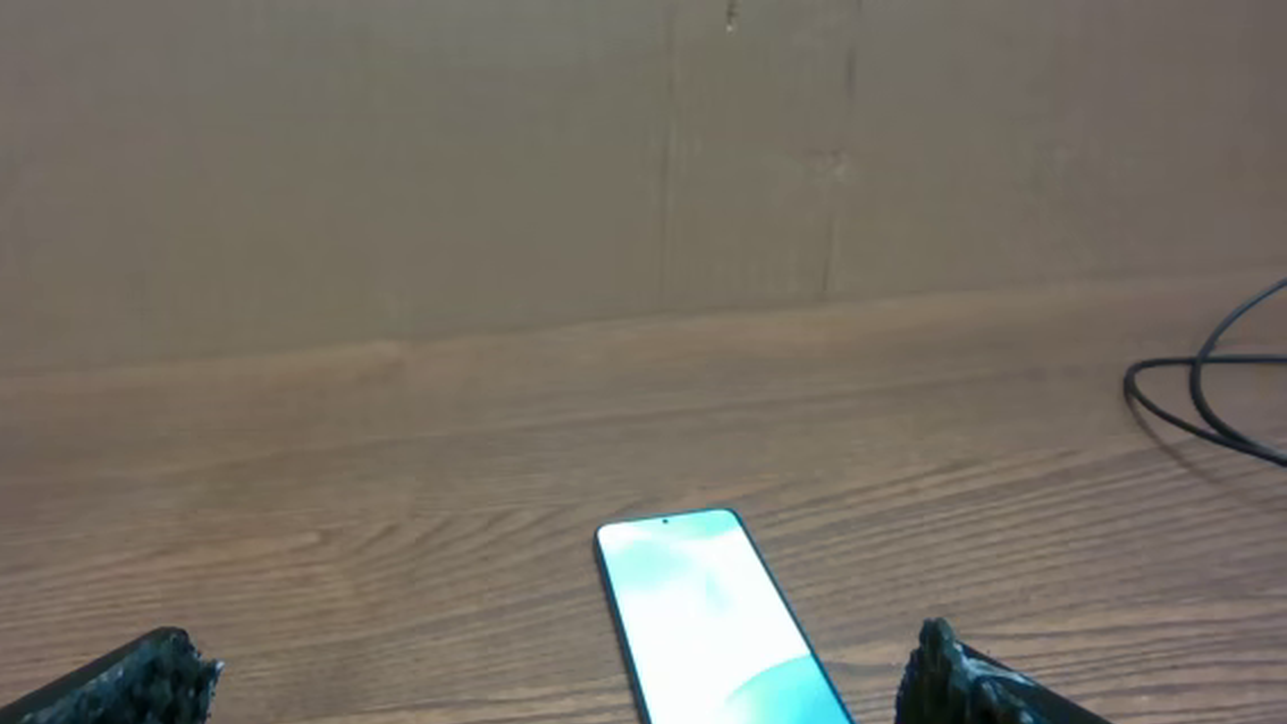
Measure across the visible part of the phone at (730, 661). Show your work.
True span ~ 7.5 cm
Opposite edges: (634, 690), (806, 640)
Span in the image = sqrt((806 - 634)**2 + (690 - 640)**2) = 179 px
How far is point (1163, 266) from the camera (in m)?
0.678
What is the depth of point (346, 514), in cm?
40.7
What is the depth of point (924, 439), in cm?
44.7
